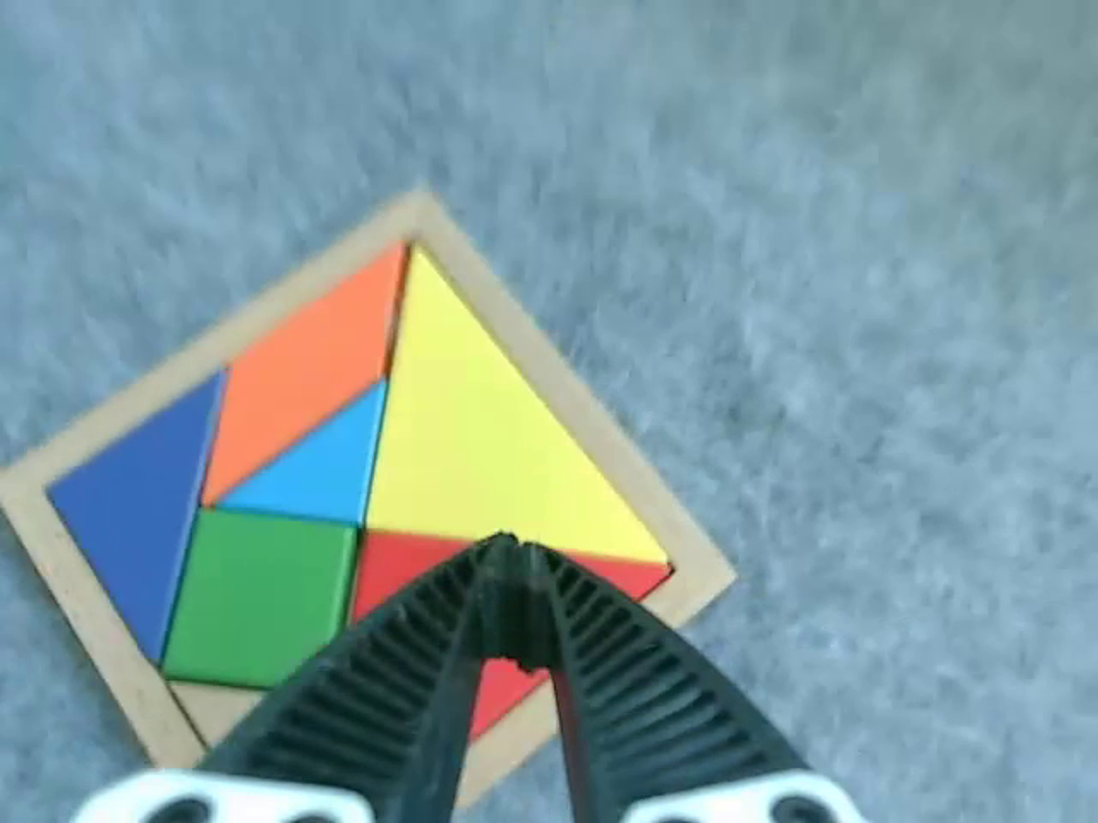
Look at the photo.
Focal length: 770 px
Q1. I need the width of the green square.
(A) 157 millimeters
(B) 96 millimeters
(C) 59 millimeters
(D) 36 millimeters
A1. D

Q2. How far off is the square wooden tray from whoever took this picture?
(A) 179 millimeters
(B) 83 millimeters
(C) 122 millimeters
(D) 264 millimeters
A2. A

